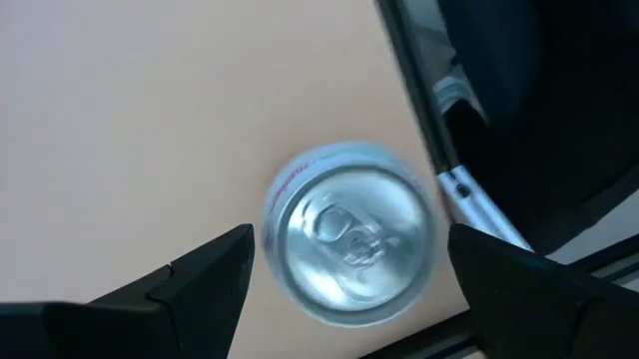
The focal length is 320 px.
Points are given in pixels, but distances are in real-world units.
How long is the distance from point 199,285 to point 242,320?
7.33 inches

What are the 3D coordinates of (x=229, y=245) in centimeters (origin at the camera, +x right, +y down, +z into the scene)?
(-2.5, 1.7, 8.7)

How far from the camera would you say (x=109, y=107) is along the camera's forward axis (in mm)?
216

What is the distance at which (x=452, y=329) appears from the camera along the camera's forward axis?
10.46 inches

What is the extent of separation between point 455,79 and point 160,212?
25.7 centimetres

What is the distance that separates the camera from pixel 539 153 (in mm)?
289

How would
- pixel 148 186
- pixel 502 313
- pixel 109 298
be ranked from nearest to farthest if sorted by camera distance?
pixel 109 298
pixel 502 313
pixel 148 186

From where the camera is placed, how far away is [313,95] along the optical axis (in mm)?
245

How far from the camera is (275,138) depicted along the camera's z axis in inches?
9.43

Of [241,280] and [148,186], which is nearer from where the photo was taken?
[241,280]

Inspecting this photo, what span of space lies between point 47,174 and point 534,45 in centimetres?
39.7

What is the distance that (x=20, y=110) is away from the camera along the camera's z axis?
20.6 centimetres

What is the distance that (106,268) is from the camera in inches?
8.53

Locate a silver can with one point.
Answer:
[348, 231]

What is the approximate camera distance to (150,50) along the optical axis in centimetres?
22.1

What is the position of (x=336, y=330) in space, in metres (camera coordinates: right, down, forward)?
(0.011, 0.115, 0.250)

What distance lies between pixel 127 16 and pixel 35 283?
0.187 metres
